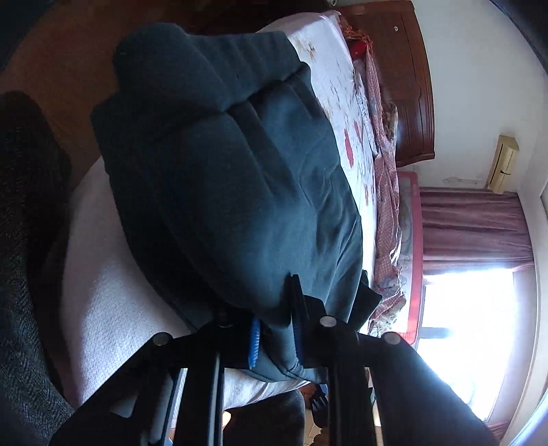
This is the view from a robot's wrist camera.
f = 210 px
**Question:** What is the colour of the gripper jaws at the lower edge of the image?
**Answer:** Black

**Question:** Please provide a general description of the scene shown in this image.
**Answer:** The image is a wide-angle, distorted view of a bedroom in which dark fabric lies across a light-coloured bed. Black gripper jaws are visible at the lower edge, close to the fabric. In the background there are a brown wooden panel, a pale wall and a bright window with curtains.

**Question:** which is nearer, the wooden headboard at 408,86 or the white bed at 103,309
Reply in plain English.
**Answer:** The white bed.

